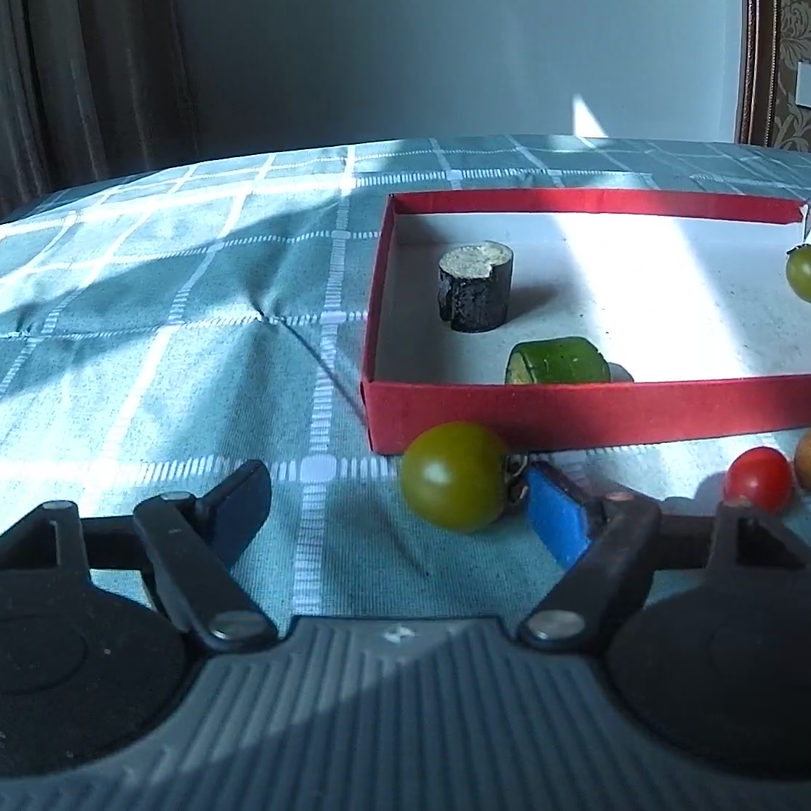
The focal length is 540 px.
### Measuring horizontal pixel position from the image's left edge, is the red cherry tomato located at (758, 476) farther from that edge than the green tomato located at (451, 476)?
Yes

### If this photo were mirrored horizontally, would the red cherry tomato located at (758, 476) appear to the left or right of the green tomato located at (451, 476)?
Left

